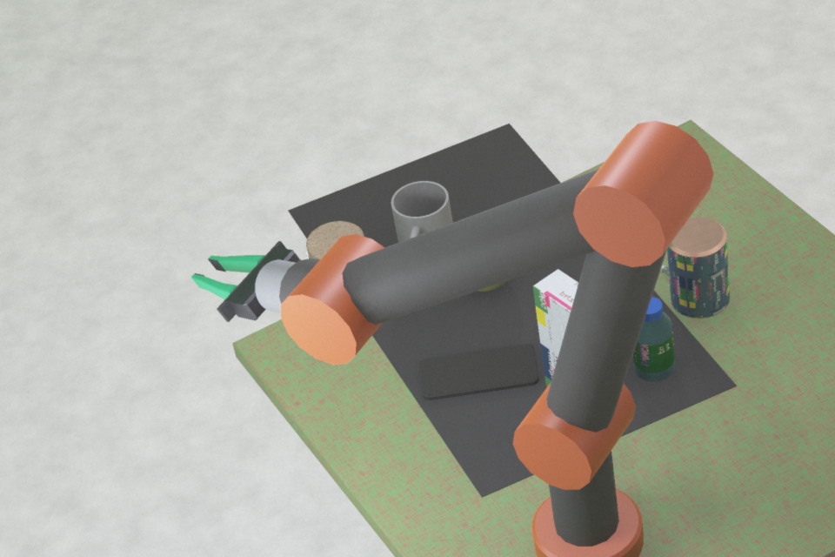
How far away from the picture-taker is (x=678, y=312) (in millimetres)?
2600

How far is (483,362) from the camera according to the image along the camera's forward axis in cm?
257.6

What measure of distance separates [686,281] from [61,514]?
55.03 inches

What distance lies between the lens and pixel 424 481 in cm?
245.2

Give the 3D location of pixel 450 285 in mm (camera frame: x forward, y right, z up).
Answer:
(2061, 33, -6)

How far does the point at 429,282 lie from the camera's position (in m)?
2.070

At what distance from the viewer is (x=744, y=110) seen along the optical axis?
4.079 metres

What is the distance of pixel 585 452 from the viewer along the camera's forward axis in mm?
2160

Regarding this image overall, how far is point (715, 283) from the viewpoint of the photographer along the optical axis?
2.556 m

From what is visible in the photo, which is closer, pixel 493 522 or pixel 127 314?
pixel 493 522

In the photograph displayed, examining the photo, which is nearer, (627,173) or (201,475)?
(627,173)

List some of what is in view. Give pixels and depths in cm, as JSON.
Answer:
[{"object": "bottle", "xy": [655, 345], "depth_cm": 248.2}]

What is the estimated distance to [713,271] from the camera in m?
2.541

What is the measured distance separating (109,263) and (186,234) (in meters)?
0.159

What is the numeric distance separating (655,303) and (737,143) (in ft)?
5.239

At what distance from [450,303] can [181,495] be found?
100.2 cm

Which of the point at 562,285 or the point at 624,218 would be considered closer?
the point at 624,218

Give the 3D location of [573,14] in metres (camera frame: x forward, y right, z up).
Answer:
(4.402, 0.330, 0.558)
